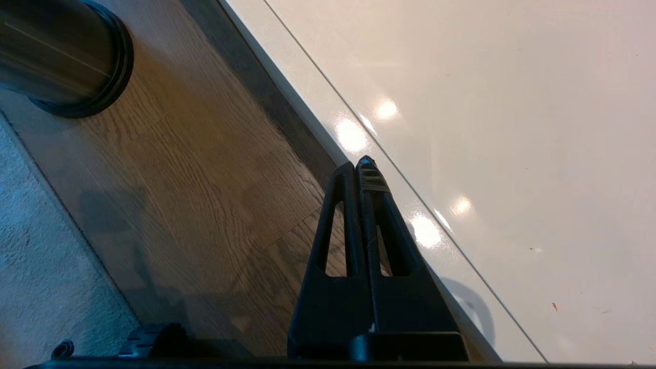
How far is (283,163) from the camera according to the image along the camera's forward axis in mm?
598

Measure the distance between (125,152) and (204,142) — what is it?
0.157 m

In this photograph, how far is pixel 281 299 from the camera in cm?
59.0

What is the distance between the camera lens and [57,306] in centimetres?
61.4

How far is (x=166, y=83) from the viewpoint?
0.622 meters

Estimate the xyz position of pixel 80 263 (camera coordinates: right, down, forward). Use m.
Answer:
(-0.463, 0.147, 0.615)

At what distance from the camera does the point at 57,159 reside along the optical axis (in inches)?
24.81

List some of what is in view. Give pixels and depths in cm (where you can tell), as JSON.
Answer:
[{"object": "wood floor", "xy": [195, 195], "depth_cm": 60.8}, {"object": "glossy white cabinet", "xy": [487, 127]}]

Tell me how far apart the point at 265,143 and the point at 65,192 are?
399mm

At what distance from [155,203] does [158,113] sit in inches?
6.68

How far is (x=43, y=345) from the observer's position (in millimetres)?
611

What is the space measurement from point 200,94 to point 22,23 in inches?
9.82

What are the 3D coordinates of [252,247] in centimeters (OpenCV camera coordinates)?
(-13.3, 11.2, 59.7)

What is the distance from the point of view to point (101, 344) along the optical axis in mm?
605

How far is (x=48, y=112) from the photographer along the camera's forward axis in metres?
0.632
